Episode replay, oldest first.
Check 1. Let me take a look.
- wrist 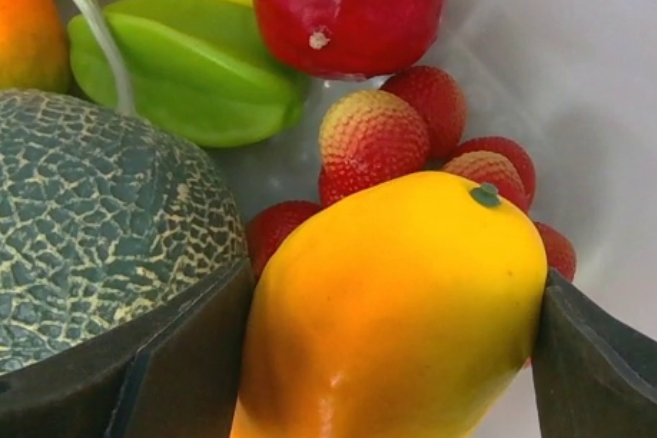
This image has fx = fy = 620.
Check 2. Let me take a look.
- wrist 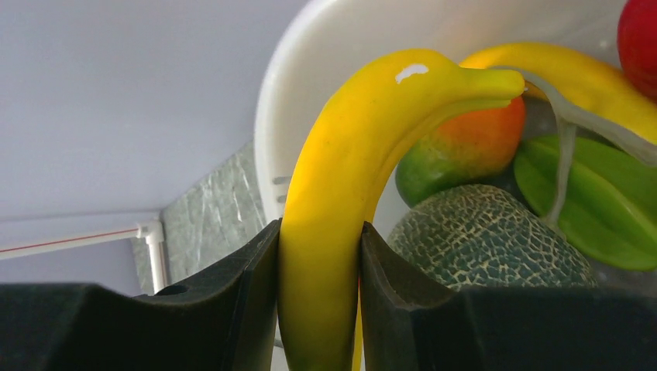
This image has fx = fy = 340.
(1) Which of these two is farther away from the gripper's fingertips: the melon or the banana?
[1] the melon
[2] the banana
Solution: [1]
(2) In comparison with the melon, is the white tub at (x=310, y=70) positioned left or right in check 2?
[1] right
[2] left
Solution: [2]
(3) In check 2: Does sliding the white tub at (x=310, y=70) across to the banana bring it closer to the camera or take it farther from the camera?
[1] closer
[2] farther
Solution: [1]
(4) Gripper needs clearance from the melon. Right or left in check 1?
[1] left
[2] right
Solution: [2]
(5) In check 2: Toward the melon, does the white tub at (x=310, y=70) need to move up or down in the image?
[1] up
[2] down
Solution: [2]
